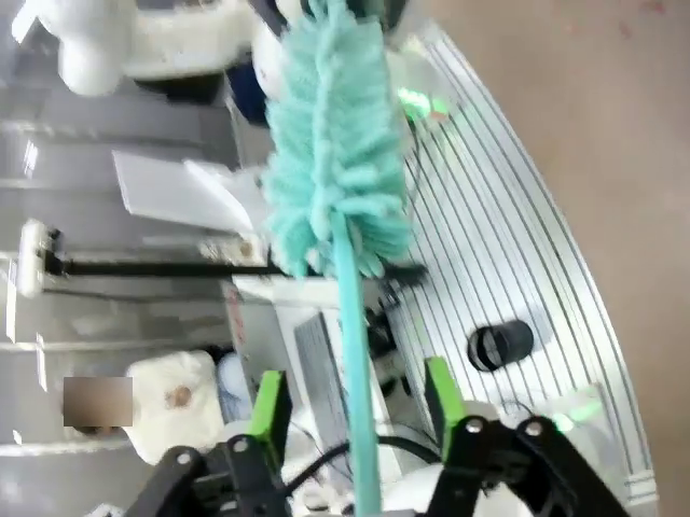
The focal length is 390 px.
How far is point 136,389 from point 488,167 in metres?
1.541

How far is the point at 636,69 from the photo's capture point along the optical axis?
33.3 cm

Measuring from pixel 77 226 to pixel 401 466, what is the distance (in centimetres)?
305.2

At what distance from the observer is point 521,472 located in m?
0.089

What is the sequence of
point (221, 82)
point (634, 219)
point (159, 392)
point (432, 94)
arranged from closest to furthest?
point (634, 219), point (432, 94), point (159, 392), point (221, 82)

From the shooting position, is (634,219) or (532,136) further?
(532,136)

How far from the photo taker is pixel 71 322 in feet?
6.896

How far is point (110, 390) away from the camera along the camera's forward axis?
4.543 ft

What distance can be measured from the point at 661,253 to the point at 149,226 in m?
3.211

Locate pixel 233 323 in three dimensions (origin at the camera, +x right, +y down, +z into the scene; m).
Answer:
(-0.281, 0.145, 0.937)

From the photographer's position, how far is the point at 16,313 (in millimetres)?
1869

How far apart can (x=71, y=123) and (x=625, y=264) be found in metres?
3.969

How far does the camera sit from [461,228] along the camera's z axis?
73.3cm

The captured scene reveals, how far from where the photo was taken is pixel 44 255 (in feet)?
1.039

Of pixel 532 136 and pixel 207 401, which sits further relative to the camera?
pixel 207 401

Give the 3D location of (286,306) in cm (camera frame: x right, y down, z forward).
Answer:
(-16.4, 11.2, 106.0)

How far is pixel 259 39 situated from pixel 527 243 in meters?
0.578

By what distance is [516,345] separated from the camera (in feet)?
1.910

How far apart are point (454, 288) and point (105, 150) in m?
3.402

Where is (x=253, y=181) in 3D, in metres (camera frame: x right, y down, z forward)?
(-0.250, -0.230, 1.021)

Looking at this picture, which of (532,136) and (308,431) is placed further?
(308,431)

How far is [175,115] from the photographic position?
11.057ft

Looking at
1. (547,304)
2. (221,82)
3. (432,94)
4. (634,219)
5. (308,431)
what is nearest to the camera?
(634,219)
